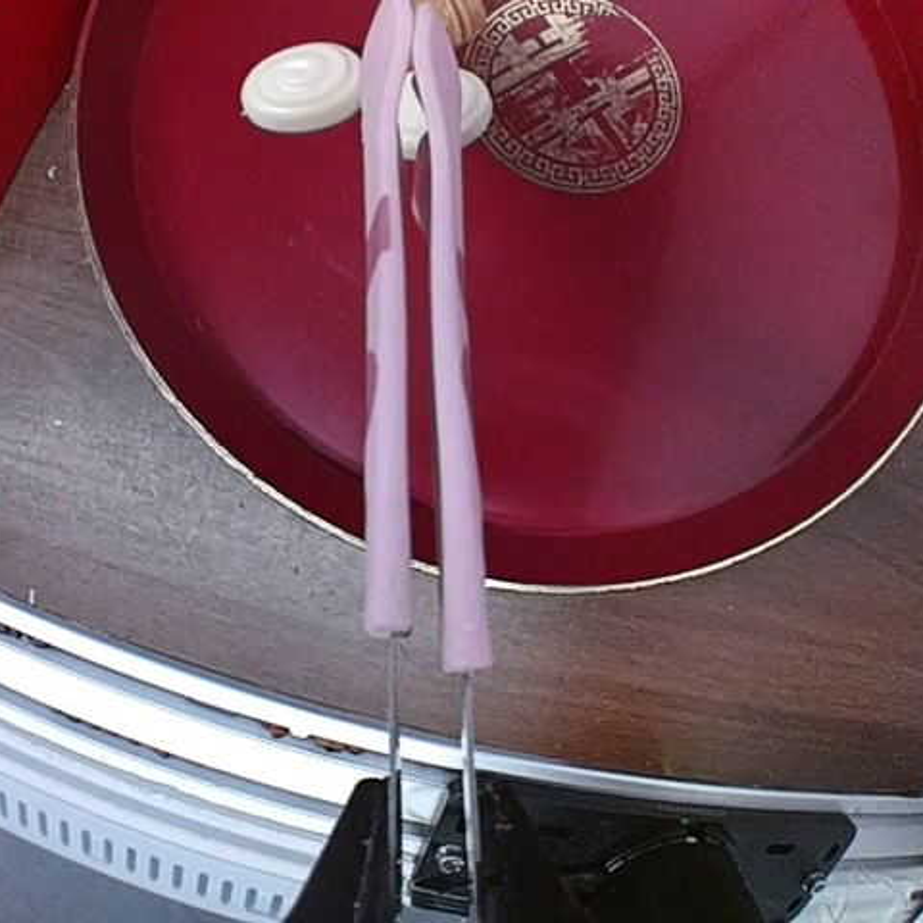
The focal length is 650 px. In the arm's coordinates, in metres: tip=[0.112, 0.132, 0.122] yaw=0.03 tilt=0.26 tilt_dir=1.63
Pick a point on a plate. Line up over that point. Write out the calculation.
Plate: pixel (704, 347)
Where the gripper would land: (436, 572)
Error right in the picture ≈ 0.086 m
Error up in the picture ≈ 0.070 m
Picture right, in the arm's axes = (cos(yaw), sin(yaw)) = (cos(0.03), sin(0.03)) = (1.000, 0.030)
Picture up, in the arm's axes = (-sin(yaw), cos(yaw)) = (-0.030, 1.000)
Move = error right * picture right + error up * picture up = 0.086 * (1.000, 0.030) + 0.070 * (-0.030, 1.000) = (0.084, 0.073) m
New position = tip + move = (0.112, 0.132) + (0.084, 0.073) = (0.196, 0.205) m
Distance to move = sqrt(0.084^2 + 0.073^2) = 0.111 m
Lined up before the move (within 0.02 m)? 0.111 >= 0.02, so no
